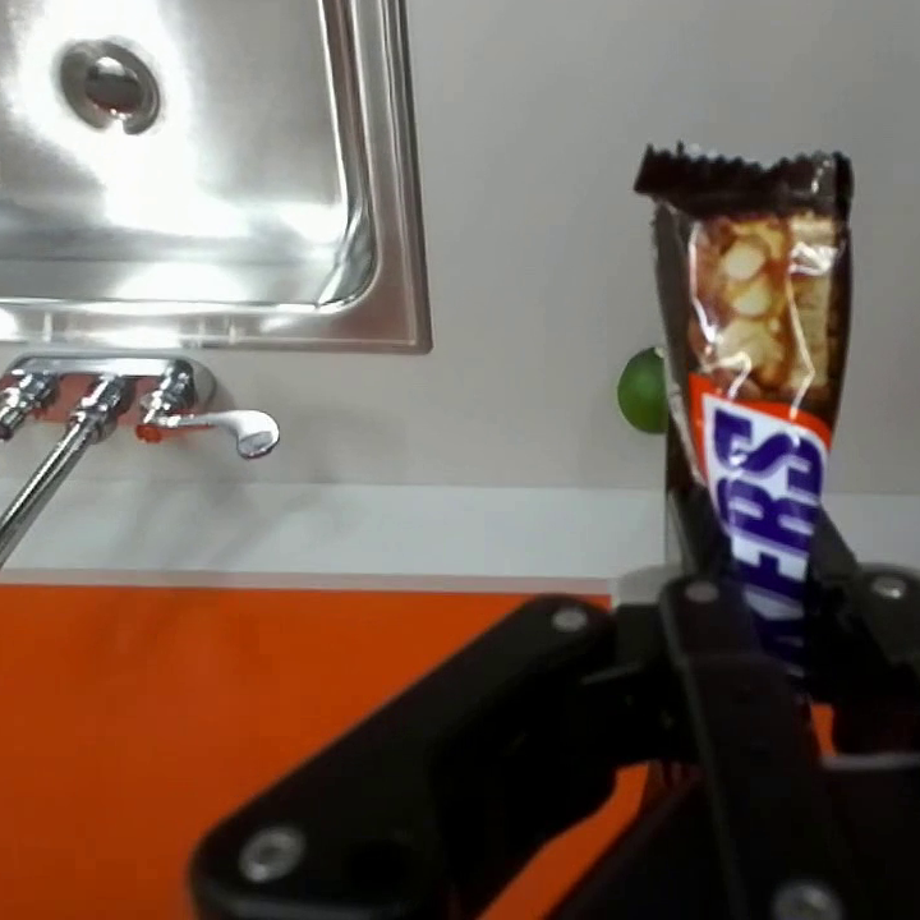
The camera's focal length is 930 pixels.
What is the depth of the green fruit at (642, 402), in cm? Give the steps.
Physical size ≈ 5.6 cm
Edge pixels: (639, 353), (644, 431)
Size in pixels = √((644 - 639)² + (431 - 353)²) = 78 px
Distance = focal length · physical size / size in pixels = 930 · 5.6 / 78 = 66.8 cm
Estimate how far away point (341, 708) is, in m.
0.604
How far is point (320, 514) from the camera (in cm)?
72.8
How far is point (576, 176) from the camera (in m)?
0.602
